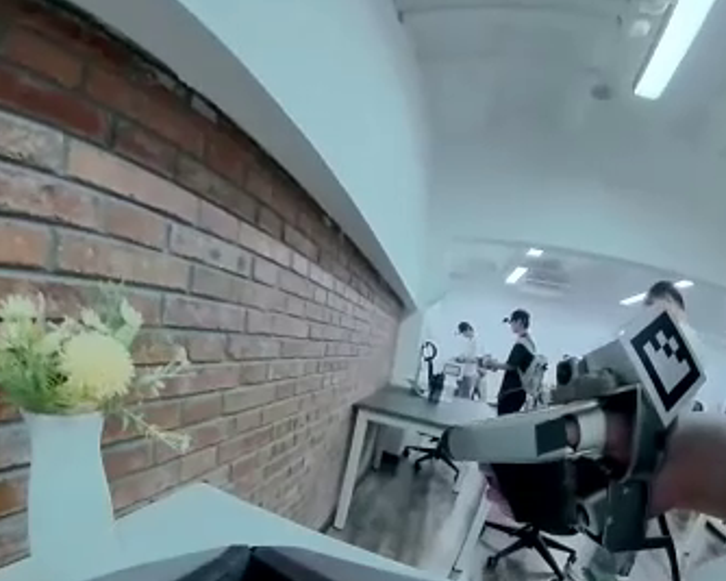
Question: Does the spot at pixel (331, 525) appear closer to the camera than the spot at pixel (96, 281) in this picture?
Answer: nope

Question: Estimate the true distance between the spot at pixel (431, 290) and the spot at pixel (331, 525). Round it.
Answer: ~2.1m

Question: Which is closer: the spot at pixel (431, 290), the spot at pixel (18, 179)?
Answer: the spot at pixel (18, 179)

